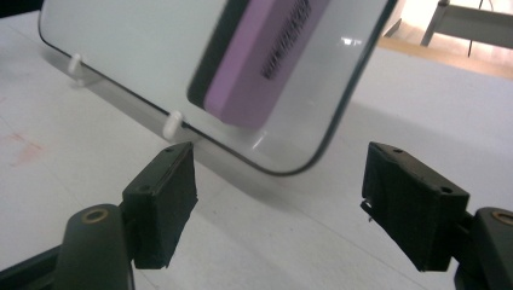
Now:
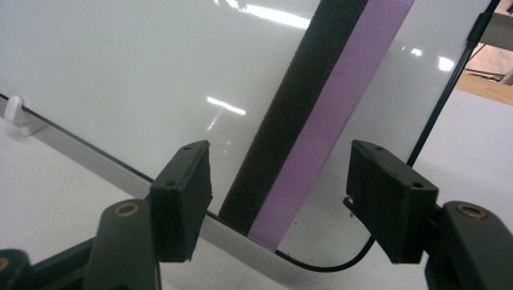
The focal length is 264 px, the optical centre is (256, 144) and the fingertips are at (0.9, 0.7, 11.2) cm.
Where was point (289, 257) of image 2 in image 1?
[256, 165]
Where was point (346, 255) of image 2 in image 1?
[301, 160]
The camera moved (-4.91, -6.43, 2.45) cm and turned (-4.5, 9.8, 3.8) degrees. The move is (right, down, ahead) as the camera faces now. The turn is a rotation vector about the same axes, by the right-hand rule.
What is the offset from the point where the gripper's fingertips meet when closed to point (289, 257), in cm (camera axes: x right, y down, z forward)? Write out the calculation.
In image 1: (256, 165)
Lens distortion: small
With the camera's turn undone = (256, 165) rotated by (4.5, -9.8, -3.8) degrees = (211, 146)
Parallax in y = 146 - 257 = -111 px
Pixels from centre = 146 - 144 = 2 px
Depth = (focal length × move down - pixels from centre × move ahead) / parallax = (264 × (-6.43) - 2 × 2.45) / (-111) = (-1697.52 - 4.9) / (-111) = -1702.42 / (-111) = 15.3 cm
Right of the camera = (x - centre x) × depth / focal length = (289 - 256) × 15.3 / 264 = 1.9 cm
Down from the camera = (y - centre y) × depth / focal length = (257 - 144) × 15.3 / 264 = 6.5 cm
From the fingertips = (right, down, depth) - fingertips = (1.9, 6.5, 15.3) - (0.9, 0.7, 11.2) = (1.0, 5.8, 4.1) cm
Between the fingers? no
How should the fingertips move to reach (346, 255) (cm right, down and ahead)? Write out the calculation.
In image 1: (301, 160)
Lens distortion: small
With the camera's turn undone = (301, 160) rotated by (4.5, -9.8, -3.8) degrees = (256, 138)
Parallax in y = 138 - 255 = -117 px
Pixels from centre = 138 - 144 = -6 px
Depth = (focal length × move down - pixels from centre × move ahead) / parallax = (264 × (-6.43) - (-6) × 2.45) / (-117) = (-1697.52 - (-14.7)) / (-117) = -1682.82 / (-117) = 14.4 cm
Right of the camera = (x - centre x) × depth / focal length = (346 - 256) × 14.4 / 264 = 4.9 cm
Down from the camera = (y - centre y) × depth / focal length = (255 - 144) × 14.4 / 264 = 6.1 cm
From the fingertips = (right, down, depth) - fingertips = (4.9, 6.1, 14.4) - (0.9, 0.7, 11.2) = (4.0, 5.4, 3.2) cm
Between the fingers? no
